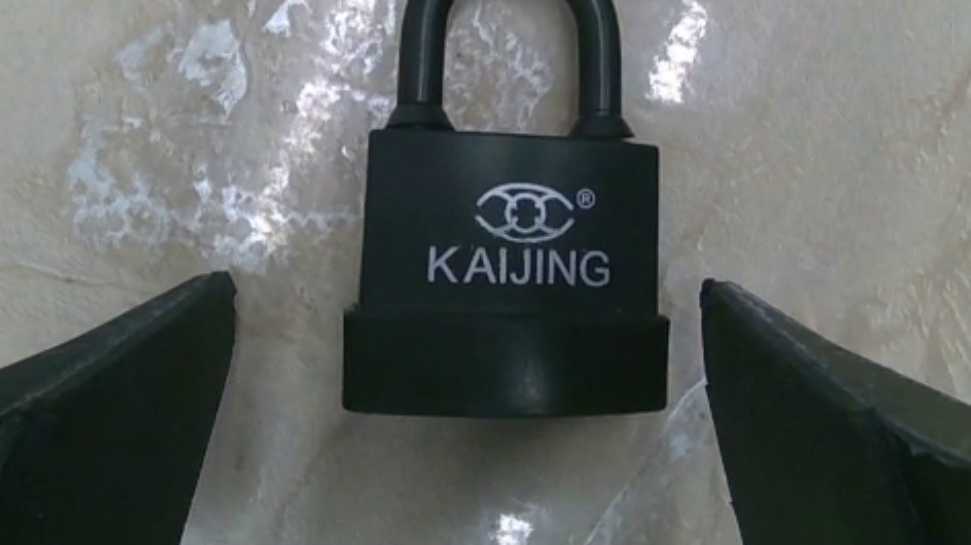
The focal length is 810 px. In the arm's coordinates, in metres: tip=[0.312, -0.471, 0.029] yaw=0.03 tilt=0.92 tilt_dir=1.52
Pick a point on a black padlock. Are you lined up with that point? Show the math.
Black padlock: at (507, 282)
Going straight down, the gripper lands at: (464, 299)
Error right in the picture: about 0.006 m
Error up in the picture: about 0.004 m
Picture right, in the arm's axes = (cos(yaw), sin(yaw)) = (cos(0.03), sin(0.03)) = (1.000, 0.030)
Picture up, in the arm's axes = (-sin(yaw), cos(yaw)) = (-0.030, 1.000)
Move = error right * picture right + error up * picture up = 0.006 * (1.000, 0.030) + 0.004 * (-0.030, 1.000) = (0.006, 0.004) m
Target = tip + move = (0.312, -0.471) + (0.006, 0.004) = (0.318, -0.467) m
Length of the move = sqrt(0.006^2 + 0.004^2) = 0.007 m
Lined up (within 0.02 m)? 0.007 < 0.02, so yes
